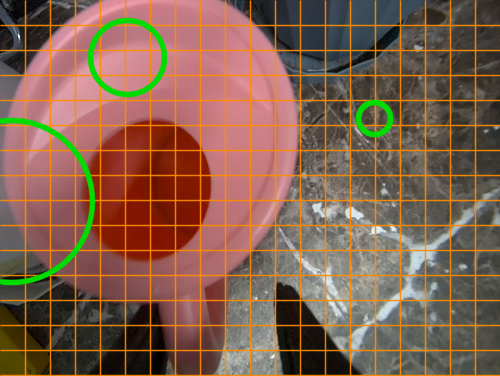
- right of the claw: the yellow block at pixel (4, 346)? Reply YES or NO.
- NO
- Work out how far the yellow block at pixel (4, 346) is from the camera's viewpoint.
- The camera is separated from the yellow block at pixel (4, 346) by 0.166 m.
